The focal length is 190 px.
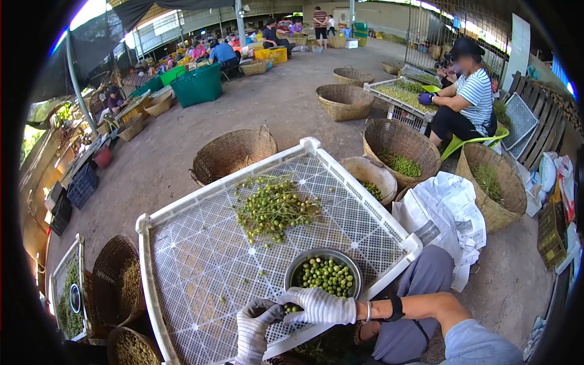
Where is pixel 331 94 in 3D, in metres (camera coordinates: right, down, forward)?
(0.296, -1.010, 1.775)

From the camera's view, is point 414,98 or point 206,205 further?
point 414,98

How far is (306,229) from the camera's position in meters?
0.558

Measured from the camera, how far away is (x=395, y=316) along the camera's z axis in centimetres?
28.4

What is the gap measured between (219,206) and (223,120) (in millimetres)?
1481

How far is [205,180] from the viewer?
1066 mm

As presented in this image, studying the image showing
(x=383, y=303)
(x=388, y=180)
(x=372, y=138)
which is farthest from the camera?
(x=372, y=138)

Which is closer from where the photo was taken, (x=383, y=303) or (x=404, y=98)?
(x=383, y=303)

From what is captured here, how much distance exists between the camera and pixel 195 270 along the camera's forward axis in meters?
0.464

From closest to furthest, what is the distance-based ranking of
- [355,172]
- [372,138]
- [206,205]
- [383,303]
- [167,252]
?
[383,303] → [167,252] → [206,205] → [355,172] → [372,138]

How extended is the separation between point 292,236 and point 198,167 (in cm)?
83.4

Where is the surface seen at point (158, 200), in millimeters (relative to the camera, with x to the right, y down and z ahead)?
(-1060, 74, 1065)

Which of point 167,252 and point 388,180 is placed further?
point 388,180

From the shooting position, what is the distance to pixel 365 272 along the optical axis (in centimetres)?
46.0

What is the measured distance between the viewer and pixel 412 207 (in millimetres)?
741

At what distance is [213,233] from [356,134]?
4.321 ft

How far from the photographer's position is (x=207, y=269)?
1.545 ft

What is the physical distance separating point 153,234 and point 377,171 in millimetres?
1089

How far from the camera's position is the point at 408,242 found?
469 millimetres

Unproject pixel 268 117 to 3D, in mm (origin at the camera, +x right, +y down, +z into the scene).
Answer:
(-340, -714, 1710)

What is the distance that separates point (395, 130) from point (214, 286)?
1399 mm

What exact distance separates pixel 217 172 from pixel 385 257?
1126mm

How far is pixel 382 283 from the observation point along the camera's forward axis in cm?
40.4
